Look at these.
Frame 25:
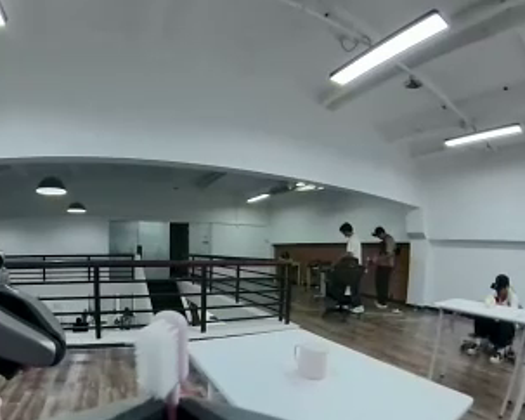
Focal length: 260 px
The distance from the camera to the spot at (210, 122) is 3.2 m.
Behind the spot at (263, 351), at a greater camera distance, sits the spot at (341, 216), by 6.2 m.
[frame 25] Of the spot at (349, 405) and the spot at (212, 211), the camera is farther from the spot at (212, 211).
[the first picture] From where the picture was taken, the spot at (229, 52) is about 3.4 m away.
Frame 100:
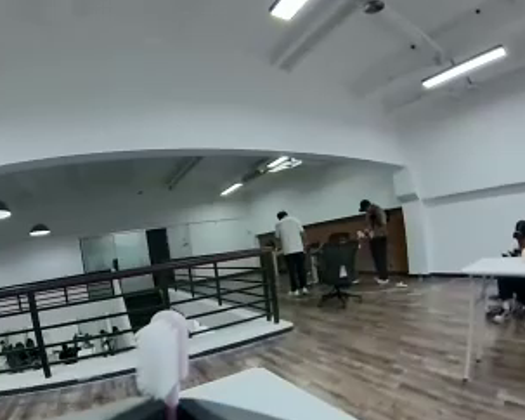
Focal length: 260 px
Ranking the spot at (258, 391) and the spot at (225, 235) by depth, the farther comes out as the spot at (225, 235).
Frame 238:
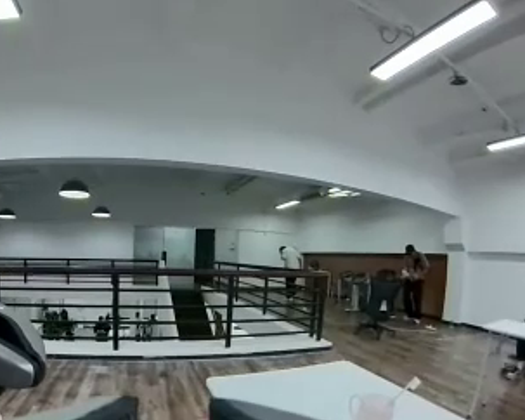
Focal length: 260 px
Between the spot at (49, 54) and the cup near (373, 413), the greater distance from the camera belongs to the spot at (49, 54).
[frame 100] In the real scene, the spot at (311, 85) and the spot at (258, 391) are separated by 4.1 m, point to point.
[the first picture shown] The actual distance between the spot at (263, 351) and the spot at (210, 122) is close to 2.8 m.
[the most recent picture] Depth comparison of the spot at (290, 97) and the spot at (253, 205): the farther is the spot at (253, 205).
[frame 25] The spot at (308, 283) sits 6.3 m from the camera.
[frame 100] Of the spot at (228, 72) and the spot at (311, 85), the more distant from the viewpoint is the spot at (311, 85).
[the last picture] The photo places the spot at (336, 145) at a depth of 3.6 m.
